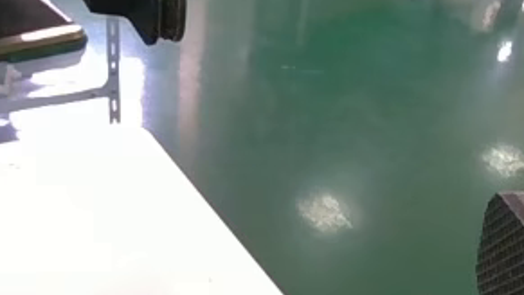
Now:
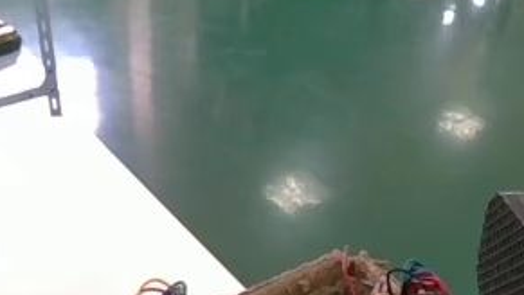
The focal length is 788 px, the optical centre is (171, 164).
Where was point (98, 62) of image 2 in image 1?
[150, 64]
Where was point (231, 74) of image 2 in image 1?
[285, 90]
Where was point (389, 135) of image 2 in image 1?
[438, 168]
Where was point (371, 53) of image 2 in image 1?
[427, 83]
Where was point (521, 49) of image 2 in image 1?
out of view
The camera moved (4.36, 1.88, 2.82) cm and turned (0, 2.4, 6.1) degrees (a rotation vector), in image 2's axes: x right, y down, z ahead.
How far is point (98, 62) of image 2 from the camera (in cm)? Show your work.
Match in image 1: (150, 64)
Lens distortion: small
Corrected for the turn = (150, 64) rotated by (0, -2.4, -6.1) degrees = (106, 68)
Parallax in x = 106 - 98 = 8 px, too small to triangulate
Depth by eye ≈ 272.8 cm
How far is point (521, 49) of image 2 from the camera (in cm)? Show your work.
Match in image 1: out of view, so can't triangulate
Depth by eye ≈ 263.7 cm
